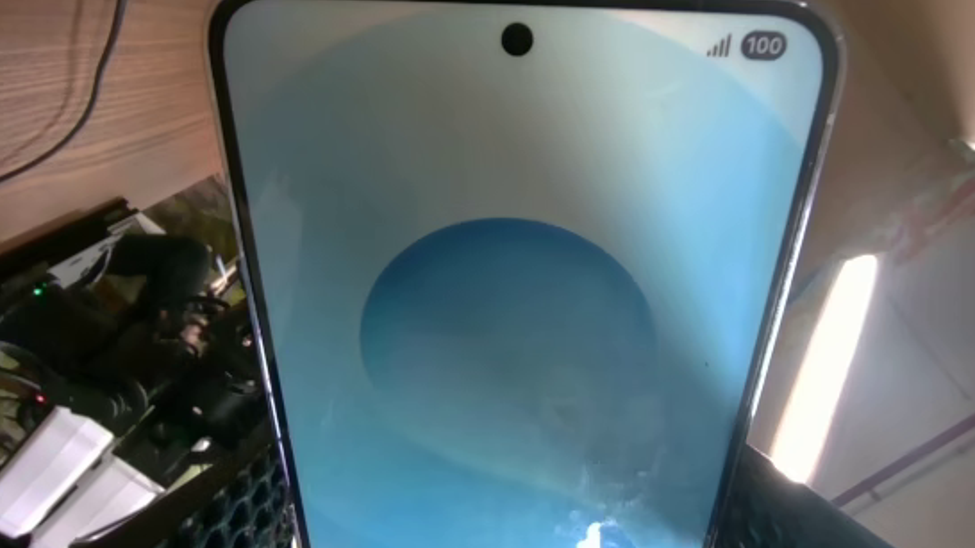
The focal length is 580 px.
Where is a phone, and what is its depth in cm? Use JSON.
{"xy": [524, 152], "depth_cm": 7.1}
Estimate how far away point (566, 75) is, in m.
0.07
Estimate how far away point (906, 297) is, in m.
2.66
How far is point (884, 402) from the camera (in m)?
2.56
